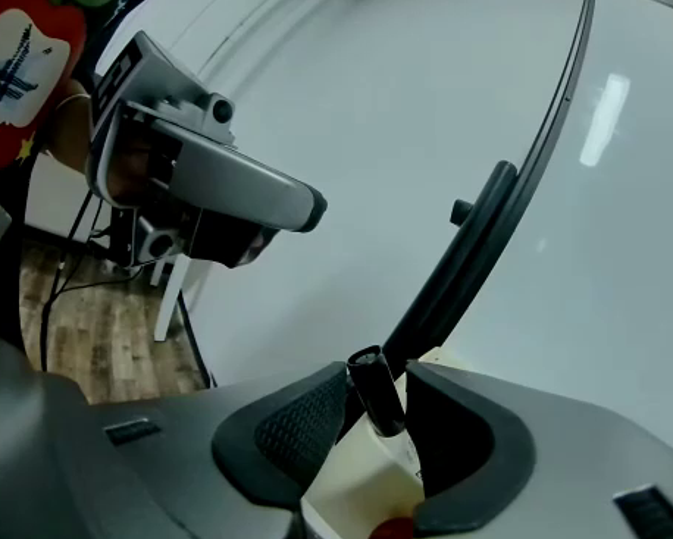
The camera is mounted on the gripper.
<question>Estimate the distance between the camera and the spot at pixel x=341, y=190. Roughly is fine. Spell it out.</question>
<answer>fifty-one centimetres</answer>
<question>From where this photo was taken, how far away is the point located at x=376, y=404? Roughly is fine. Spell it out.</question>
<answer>ten centimetres</answer>
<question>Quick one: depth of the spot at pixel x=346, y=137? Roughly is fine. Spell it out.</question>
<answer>fifty-three centimetres</answer>
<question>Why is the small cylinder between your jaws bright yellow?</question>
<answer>It isn't yellow; it's black.</answer>
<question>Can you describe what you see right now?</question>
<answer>My gripper's jaws are around a small black cylinder near a glossy white surface, while someone at the upper left holds another grey gripper-like device.</answer>
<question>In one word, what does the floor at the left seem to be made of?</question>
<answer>Wood</answer>
